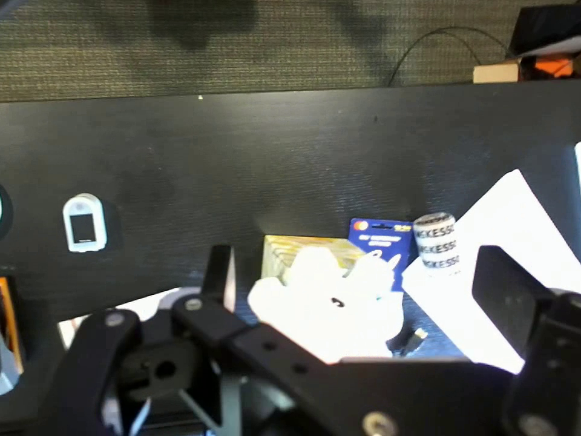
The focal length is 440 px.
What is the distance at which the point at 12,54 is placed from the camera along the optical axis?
1066mm

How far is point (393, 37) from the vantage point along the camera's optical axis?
1293 mm

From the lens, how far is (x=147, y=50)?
44.87 inches

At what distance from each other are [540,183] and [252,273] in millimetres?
432

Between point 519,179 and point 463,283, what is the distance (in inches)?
6.55

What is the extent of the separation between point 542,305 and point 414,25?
1.34m

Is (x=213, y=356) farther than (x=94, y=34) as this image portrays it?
No

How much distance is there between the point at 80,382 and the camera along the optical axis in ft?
0.28

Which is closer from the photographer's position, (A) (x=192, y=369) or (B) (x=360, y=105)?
(A) (x=192, y=369)

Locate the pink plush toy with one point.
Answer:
(330, 308)

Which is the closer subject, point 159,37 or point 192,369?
point 192,369

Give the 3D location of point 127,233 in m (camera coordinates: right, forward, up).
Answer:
(-0.194, 0.520, -0.018)

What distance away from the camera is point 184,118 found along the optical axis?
0.51m

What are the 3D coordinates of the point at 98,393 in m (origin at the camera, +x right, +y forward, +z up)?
(-0.036, 0.082, -0.033)

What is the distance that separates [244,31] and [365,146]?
0.77 metres

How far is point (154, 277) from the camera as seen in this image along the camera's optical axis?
0.54 m

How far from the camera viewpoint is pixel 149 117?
499 millimetres

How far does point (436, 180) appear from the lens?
2.001ft
